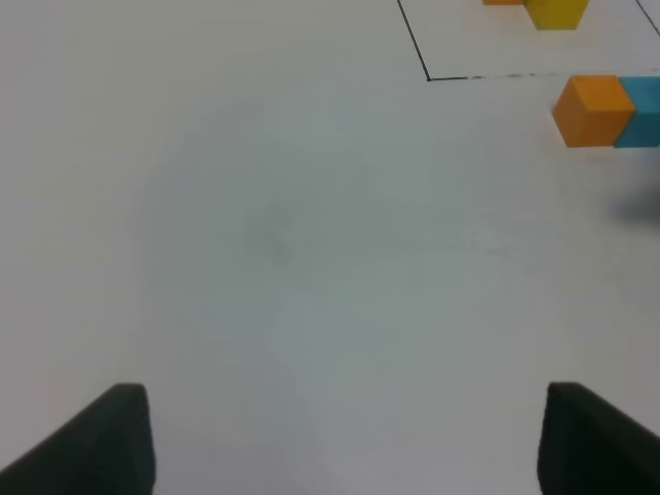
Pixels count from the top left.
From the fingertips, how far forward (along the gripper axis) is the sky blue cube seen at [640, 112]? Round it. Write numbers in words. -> thirty-seven centimetres
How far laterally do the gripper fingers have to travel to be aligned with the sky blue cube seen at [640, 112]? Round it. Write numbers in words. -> right by twenty-three centimetres
